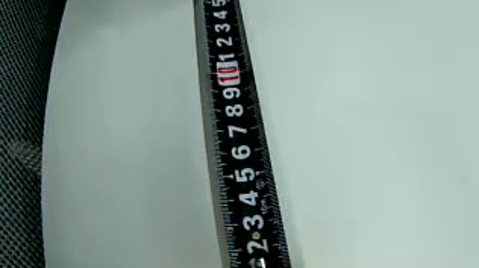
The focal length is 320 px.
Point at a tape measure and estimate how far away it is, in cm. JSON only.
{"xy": [241, 174], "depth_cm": 12.3}
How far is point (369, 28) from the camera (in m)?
0.166
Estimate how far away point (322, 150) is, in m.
0.143
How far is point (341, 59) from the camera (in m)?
0.159
